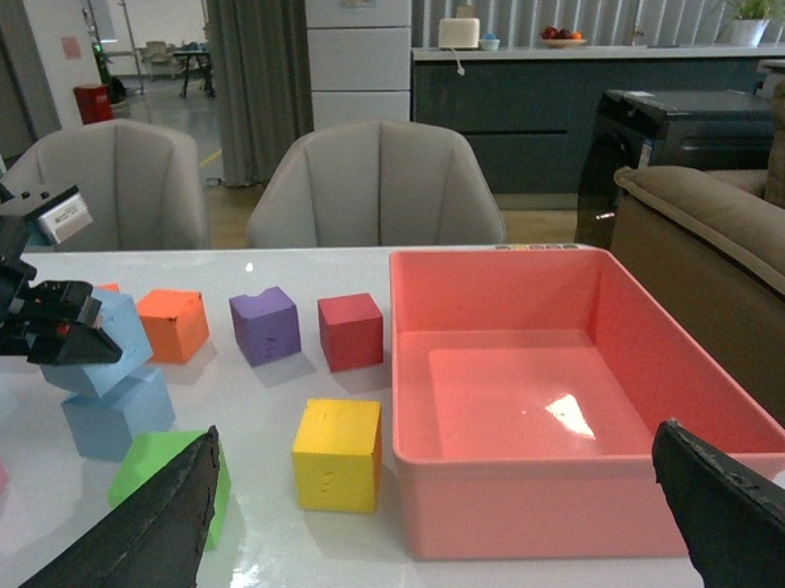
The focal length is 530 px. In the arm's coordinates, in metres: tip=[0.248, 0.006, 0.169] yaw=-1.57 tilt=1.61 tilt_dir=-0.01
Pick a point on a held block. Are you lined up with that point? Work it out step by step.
Held block: pixel (127, 328)
Where the gripper would land if lowered straight down: below the image
Gap right in the image: about -0.209 m
Gap up in the image: about 0.291 m
Image right, in the arm's axes = (cos(yaw), sin(yaw)) = (cos(-1.57), sin(-1.57)) = (0.001, -1.000)
Image up, in the arm's axes = (-sin(yaw), cos(yaw)) = (1.000, 0.001)
Move = gap right * image right + gap up * image up = -0.209 * (0.001, -1.000) + 0.291 * (1.000, 0.001) = (0.291, 0.209) m
New position = tip + move = (0.248, 0.006) + (0.291, 0.209) = (0.539, 0.215) m
Length of the move = sqrt(0.291^2 + 0.209^2) = 0.358 m
Lined up (within 0.02 m)? 0.358 >= 0.02, so no
